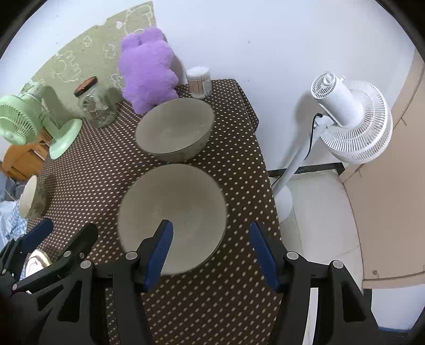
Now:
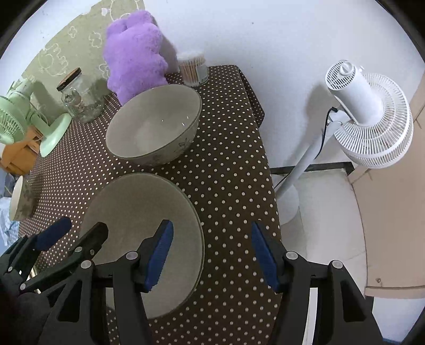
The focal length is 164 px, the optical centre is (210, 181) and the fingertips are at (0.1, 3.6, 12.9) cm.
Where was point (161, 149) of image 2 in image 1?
[184, 148]
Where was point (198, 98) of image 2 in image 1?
[211, 112]
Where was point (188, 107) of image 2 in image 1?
[203, 118]
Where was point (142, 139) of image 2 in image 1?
[164, 142]
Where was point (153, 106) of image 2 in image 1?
[173, 117]
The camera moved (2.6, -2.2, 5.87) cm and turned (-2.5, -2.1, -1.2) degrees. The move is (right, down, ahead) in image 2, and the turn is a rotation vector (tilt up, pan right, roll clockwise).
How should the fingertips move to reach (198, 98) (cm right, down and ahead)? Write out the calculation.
Same point in image 1: (211, 112)
Lens distortion: small
With the camera's turn undone = (211, 112) rotated by (2.5, 2.1, 1.2) degrees = (219, 103)
Disparity in x = 219 - 198 = 21 px
Pixels from centre = 219 - 210 = 9 px
Depth = (focal length * move right - pixels from centre * move ahead) / disparity = (164 * 2.6 - 9 * 5.87) / 21 = (426.4 - 52.83) / 21 = 373.57 / 21 = 17.8 cm
Right of the camera ~ -1.5 cm
Down from the camera ~ -9.9 cm
Offset = (right, down, depth) - fingertips = (-1.5, -9.9, 17.8) - (0.1, 3.6, 12.9) = (-1.6, -13.5, 4.9) cm
Between the fingers? no
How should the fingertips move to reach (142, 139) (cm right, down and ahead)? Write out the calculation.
Same point in image 1: (164, 142)
Lens distortion: too large to triangulate
Depth by eye ~ 20.6 cm
Right of the camera ~ -9.4 cm
Down from the camera ~ -5.8 cm
Offset = (right, down, depth) - fingertips = (-9.4, -5.8, 20.6) - (0.1, 3.6, 12.9) = (-9.5, -9.4, 7.7) cm
Between the fingers? no
